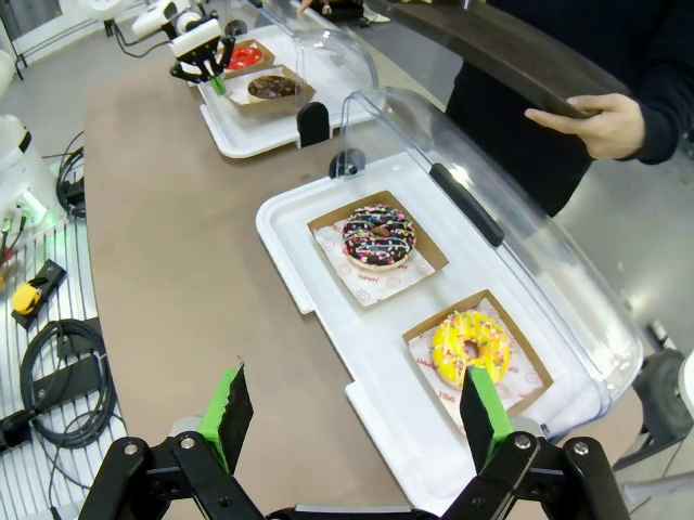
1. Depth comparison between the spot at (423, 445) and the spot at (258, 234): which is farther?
The spot at (258, 234)
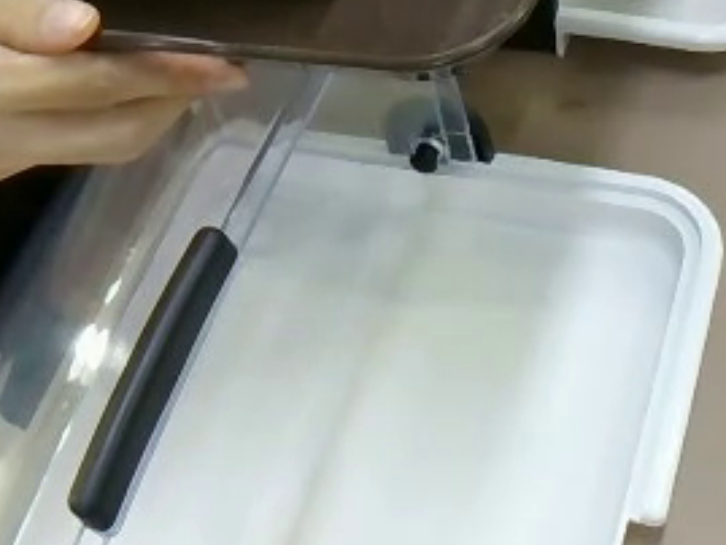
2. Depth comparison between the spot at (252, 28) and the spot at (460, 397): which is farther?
The spot at (460, 397)
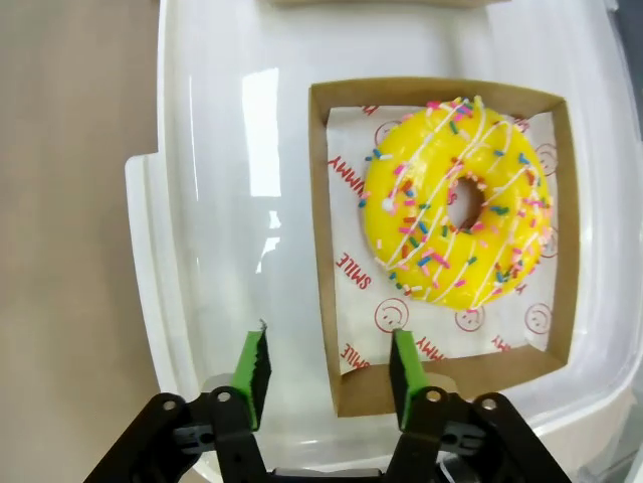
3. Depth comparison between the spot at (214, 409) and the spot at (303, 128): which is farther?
The spot at (303, 128)
